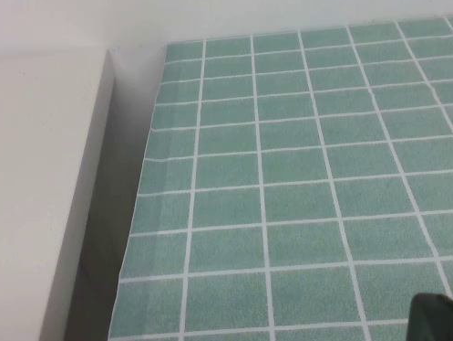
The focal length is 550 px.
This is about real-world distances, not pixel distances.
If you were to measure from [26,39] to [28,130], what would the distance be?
146 millimetres

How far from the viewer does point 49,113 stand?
18.05 inches

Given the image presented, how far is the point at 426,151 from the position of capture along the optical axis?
1.267 feet

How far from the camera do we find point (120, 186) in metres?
0.61

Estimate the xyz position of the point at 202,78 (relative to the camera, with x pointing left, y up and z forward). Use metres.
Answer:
(0.022, 0.083, 0.507)

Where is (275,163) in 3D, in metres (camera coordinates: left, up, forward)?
(-0.035, 0.005, 0.396)

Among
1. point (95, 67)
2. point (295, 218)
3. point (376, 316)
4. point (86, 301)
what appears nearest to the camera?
point (376, 316)

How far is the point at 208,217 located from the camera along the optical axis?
14.06 inches

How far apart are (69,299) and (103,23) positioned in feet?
0.99

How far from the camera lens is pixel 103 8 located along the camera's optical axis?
20.73 inches

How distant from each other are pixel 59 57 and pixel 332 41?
261 mm

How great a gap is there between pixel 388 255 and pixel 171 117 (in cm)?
22.2

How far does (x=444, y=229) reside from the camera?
0.33 meters

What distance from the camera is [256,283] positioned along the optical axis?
1.010 ft

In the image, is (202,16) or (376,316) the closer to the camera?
(376,316)

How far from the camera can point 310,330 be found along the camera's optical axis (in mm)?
278

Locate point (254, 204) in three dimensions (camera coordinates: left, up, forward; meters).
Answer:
(-0.019, -0.022, 0.363)

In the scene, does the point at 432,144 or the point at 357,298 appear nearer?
the point at 357,298

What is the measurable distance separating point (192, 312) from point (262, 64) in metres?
0.29

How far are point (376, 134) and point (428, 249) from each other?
12.0 centimetres

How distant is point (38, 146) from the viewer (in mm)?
420

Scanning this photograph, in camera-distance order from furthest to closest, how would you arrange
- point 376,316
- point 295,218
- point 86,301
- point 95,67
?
point 95,67, point 86,301, point 295,218, point 376,316

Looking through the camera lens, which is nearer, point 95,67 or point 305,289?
point 305,289
